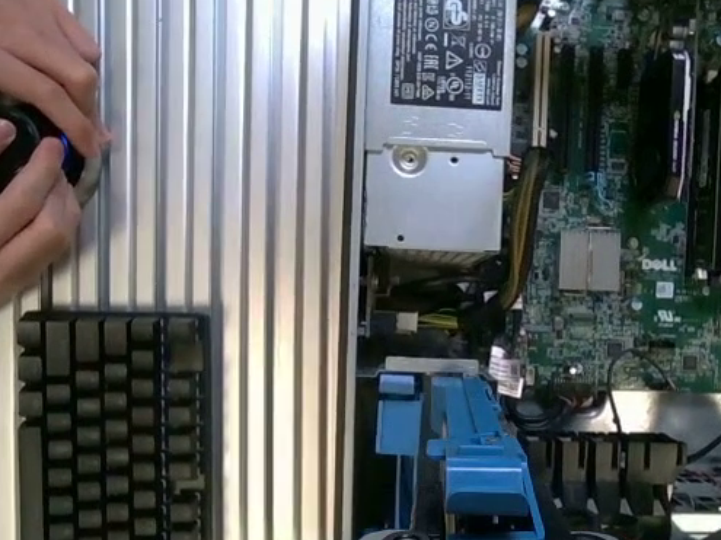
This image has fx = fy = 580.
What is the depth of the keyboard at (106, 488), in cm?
37.9
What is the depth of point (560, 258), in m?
0.41
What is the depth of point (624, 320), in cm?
42.0
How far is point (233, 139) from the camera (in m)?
0.42
